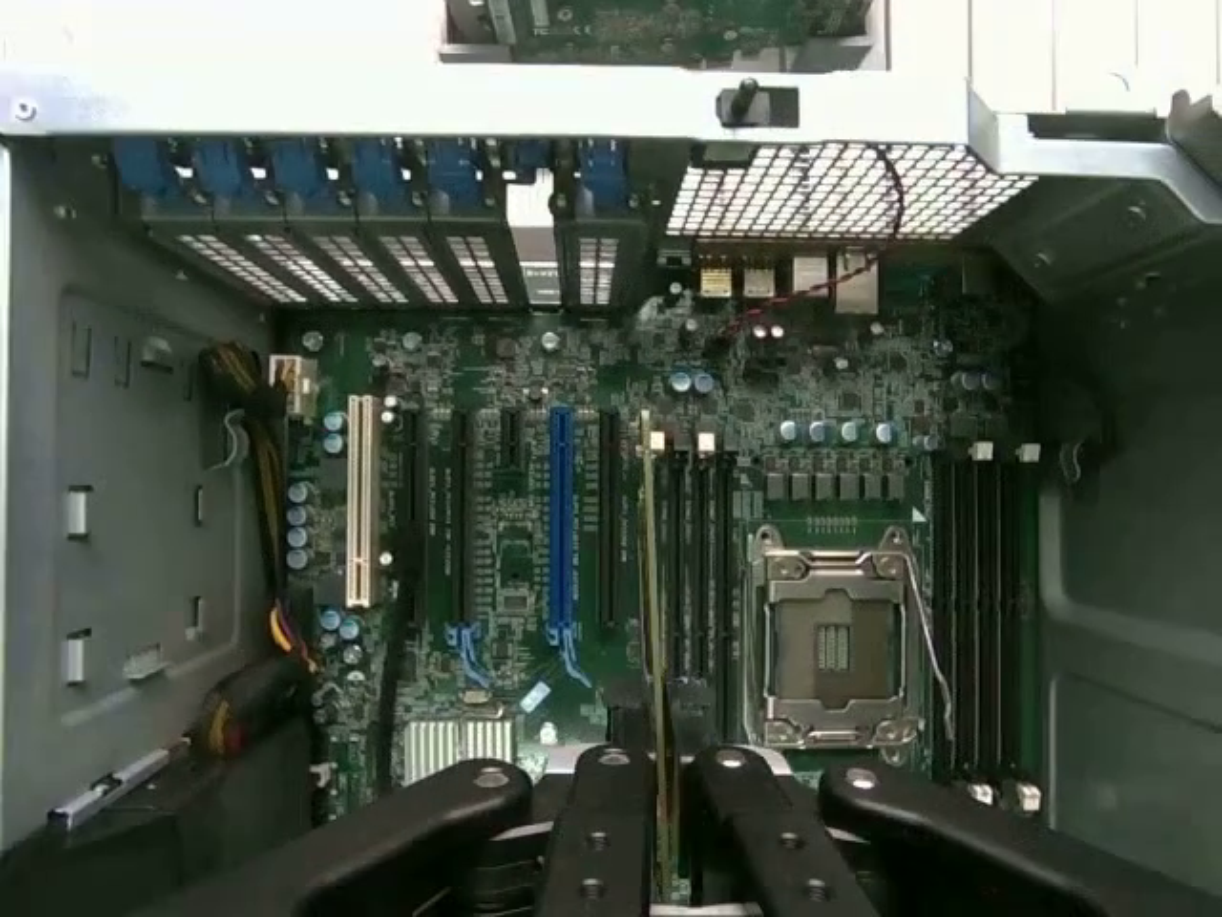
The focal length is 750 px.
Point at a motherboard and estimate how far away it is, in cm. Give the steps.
Pixel: (676, 495)
Opposite edges: (289, 559), (946, 508)
Size in pixels = √((946 − 289)² + (559 − 508)²) = 659 px
True size ≈ 28.0 cm
Depth = focal length × true size ÷ size in pixels = 750 × 28.0 ÷ 659 = 31.9 cm
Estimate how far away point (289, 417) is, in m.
0.32
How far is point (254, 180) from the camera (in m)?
0.21
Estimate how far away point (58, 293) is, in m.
0.19
